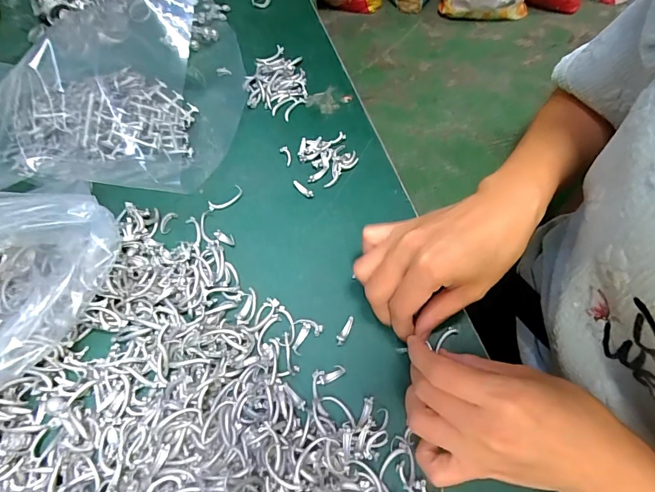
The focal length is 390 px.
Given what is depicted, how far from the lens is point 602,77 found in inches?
10.55

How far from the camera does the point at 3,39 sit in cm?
45.8

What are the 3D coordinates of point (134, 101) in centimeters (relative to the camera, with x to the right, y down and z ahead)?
(-17.3, -13.2, 36.8)

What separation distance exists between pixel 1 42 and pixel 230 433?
495 mm

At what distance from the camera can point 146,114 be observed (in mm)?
366

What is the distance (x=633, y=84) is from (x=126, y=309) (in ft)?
1.305

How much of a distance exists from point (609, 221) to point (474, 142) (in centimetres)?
123.1

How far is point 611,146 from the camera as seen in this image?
225 millimetres

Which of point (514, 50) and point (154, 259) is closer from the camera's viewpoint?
point (154, 259)

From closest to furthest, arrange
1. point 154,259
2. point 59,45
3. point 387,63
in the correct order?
point 154,259, point 59,45, point 387,63

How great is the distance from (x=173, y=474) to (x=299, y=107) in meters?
0.314

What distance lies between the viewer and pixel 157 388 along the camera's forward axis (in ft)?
0.927

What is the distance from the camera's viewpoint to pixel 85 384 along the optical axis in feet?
0.931

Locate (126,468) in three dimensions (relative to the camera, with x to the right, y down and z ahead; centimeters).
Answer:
(-12.0, 13.4, 25.5)

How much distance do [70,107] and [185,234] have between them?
0.165 metres

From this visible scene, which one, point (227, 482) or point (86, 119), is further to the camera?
point (86, 119)

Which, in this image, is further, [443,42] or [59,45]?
[443,42]

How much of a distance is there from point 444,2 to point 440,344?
1.737m

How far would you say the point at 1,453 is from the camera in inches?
10.67

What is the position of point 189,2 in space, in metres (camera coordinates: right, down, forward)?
(-0.162, -0.291, 0.474)

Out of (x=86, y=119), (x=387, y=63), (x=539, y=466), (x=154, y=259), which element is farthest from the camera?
(x=387, y=63)

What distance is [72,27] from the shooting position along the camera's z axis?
1.461ft

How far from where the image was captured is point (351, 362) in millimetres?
282
